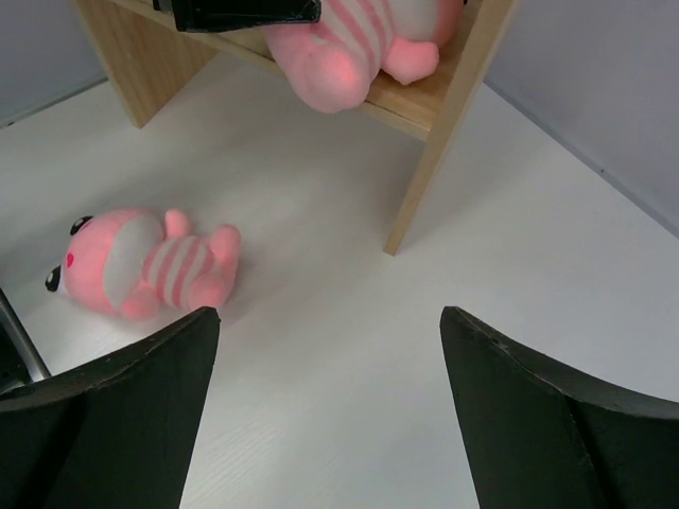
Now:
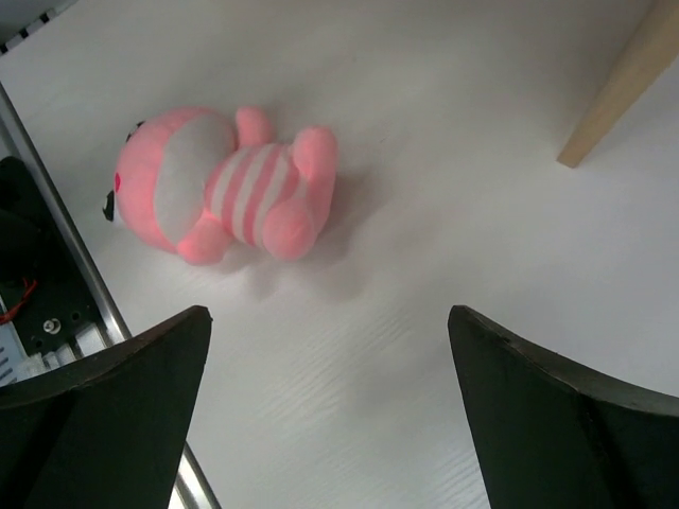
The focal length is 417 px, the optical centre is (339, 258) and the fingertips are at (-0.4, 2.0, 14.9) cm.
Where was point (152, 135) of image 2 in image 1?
[103, 226]
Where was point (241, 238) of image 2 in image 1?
[169, 301]
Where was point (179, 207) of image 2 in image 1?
[123, 278]
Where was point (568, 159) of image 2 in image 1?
[389, 249]
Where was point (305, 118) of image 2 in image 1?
[214, 219]
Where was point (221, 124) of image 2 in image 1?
[155, 221]
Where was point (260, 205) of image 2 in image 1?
[186, 277]
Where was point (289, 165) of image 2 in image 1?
[207, 250]
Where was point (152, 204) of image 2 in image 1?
[101, 275]
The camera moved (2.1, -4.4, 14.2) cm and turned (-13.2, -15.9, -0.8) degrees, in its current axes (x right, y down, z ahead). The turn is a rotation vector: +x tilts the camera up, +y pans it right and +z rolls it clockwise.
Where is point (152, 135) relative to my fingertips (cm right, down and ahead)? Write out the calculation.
Match in image 1: (103, 226)
Lens distortion: small
Without the rotation = (103, 226) rotated by (13.2, 15.9, 0.8) degrees = (233, 132)
Shift in x = 233 - 152 = 81 px
Pixels from centre = 233 - 339 = -106 px
Depth = (focal length * move right - pixels from centre * move ahead) / shift = (417 * 2.1 - (-106) * 14.2) / 81 = (875.7 - (-1505.2)) / 81 = 2380.9 / 81 = 29.4 cm
Right of the camera: about -13.4 cm
Down from the camera: about -8.8 cm
From the fingertips = (right, down, depth) - fingertips = (-13.4, -8.8, 29.4) - (-0.4, 2.0, 14.9) = (-13.0, -10.8, 14.5) cm
Between the fingers? no
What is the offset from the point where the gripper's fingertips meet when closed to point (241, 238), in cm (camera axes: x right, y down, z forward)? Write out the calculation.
Match in image 1: (169, 301)
Lens distortion: small
Without the rotation = (169, 301) rotated by (13.2, 15.9, 0.8) degrees = (293, 203)
Shift in x = 293 - 241 = 52 px
Pixels from centre = 293 - 339 = -46 px
Depth = (focal length * move right - pixels from centre * move ahead) / shift = (417 * 2.1 - (-46) * 14.2) / 52 = (875.7 - (-653.2)) / 52 = 1528.9 / 52 = 29.4 cm
Right of the camera = (x - centre x) * depth / focal length = (241 - 339) * 29.4 / 417 = -6.9 cm
Down from the camera = (y - centre y) * depth / focal length = (238 - 258) * 29.4 / 417 = -1.4 cm
From the fingertips = (right, down, depth) - fingertips = (-6.9, -1.4, 29.4) - (-0.4, 2.0, 14.9) = (-6.5, -3.4, 14.5) cm
Between the fingers? no
